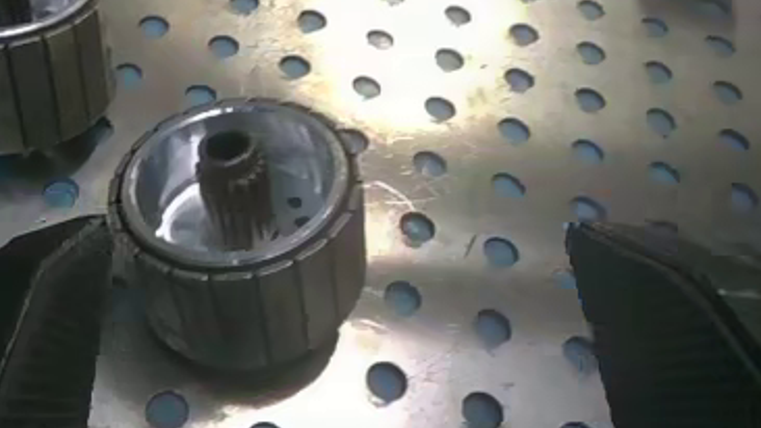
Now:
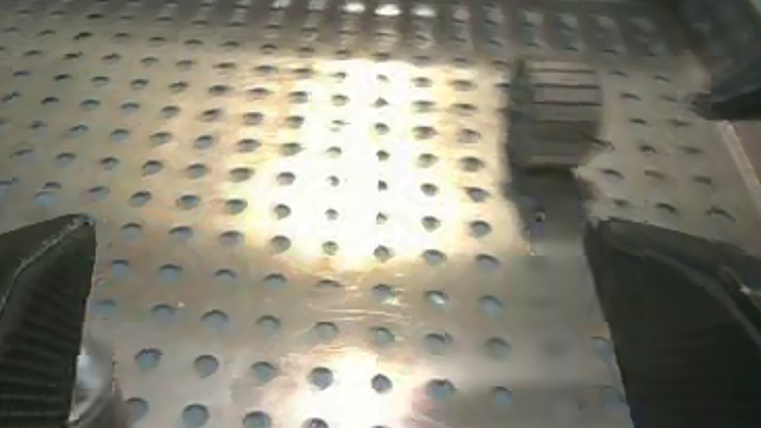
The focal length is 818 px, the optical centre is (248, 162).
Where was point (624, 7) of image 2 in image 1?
out of view
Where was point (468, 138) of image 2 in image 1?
out of view
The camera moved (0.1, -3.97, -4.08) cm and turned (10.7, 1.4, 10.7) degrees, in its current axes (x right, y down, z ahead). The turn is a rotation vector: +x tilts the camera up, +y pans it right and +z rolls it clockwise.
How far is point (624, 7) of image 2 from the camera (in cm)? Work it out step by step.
Match in image 1: out of view, so can't triangulate
Estimated depth: about 32.5 cm
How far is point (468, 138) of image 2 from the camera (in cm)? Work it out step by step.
Match in image 1: out of view, so can't triangulate
Estimated depth: about 26.7 cm
